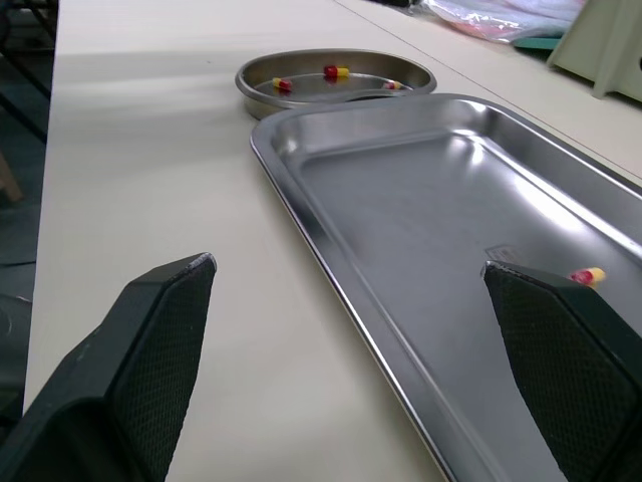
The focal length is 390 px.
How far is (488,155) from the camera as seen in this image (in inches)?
11.71

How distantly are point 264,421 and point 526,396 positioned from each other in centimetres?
9.0

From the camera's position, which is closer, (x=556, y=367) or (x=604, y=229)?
(x=556, y=367)

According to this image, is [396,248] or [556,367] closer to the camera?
[556,367]

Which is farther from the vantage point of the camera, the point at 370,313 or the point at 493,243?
the point at 493,243

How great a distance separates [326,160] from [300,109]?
40 millimetres

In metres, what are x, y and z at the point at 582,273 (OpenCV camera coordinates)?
(0.134, 0.016, 0.201)

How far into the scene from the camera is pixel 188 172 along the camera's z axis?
0.821 ft

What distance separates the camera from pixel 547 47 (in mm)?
479

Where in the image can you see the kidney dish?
(301, 100)

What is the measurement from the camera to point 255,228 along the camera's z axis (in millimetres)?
215

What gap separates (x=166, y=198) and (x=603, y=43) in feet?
1.509

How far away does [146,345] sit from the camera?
0.209 feet

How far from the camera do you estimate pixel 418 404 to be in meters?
0.126

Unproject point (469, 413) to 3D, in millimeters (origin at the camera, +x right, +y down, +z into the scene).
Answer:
(55, 64, 146)

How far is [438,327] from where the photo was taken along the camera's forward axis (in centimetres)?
17.5

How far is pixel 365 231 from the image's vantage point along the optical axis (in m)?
0.219

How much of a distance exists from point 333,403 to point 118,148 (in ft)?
0.738
